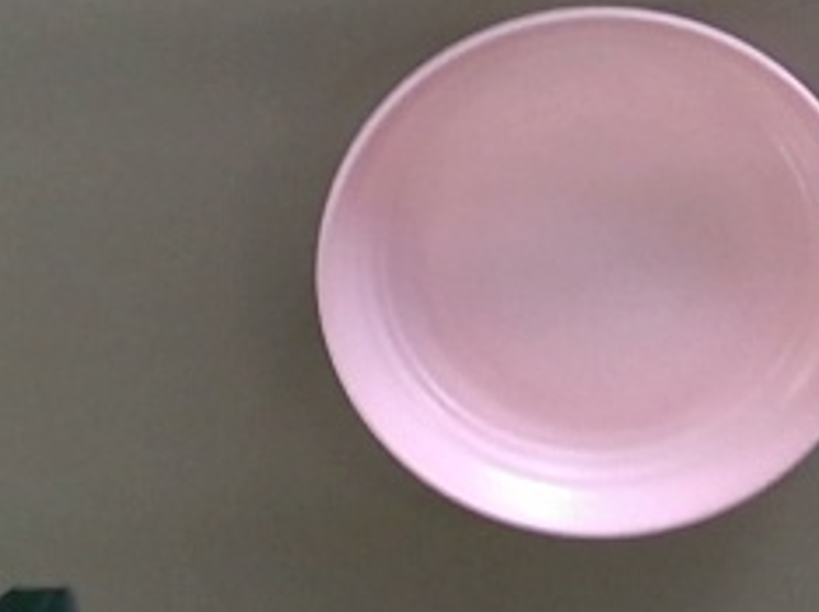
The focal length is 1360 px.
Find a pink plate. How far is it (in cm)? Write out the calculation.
Position in the image: (600, 264)
Edge pixels: (600, 8), (600, 533)
Apparent size = 533 - 8 = 525 px
Actual size: about 19.5 cm
Depth = focal length * actual size / apparent size = 1360 * 19.5 / 525 = 50.5 cm
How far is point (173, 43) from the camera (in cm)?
47.4
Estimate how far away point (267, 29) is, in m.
0.473
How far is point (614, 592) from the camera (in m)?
0.532
